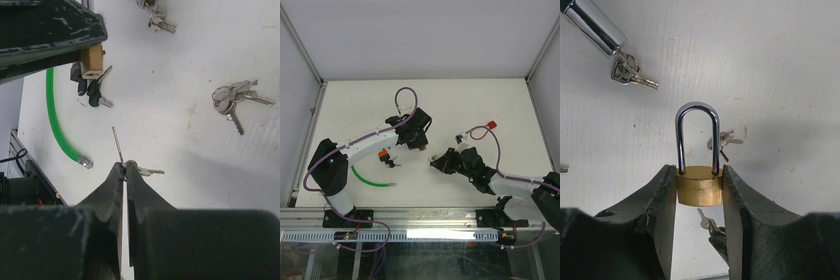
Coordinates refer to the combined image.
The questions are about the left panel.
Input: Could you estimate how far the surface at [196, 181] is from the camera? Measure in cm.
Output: 19.1
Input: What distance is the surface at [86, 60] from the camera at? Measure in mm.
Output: 136
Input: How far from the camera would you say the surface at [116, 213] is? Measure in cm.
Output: 7.0
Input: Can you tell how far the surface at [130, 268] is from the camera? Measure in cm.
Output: 7.5
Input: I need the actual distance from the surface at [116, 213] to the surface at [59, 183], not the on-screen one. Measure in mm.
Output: 357
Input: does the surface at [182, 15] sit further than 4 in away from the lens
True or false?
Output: true
